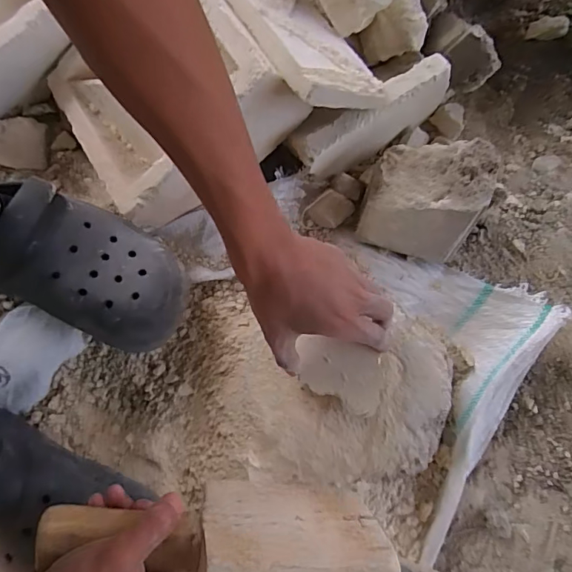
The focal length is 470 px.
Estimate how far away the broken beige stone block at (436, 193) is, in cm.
48.6
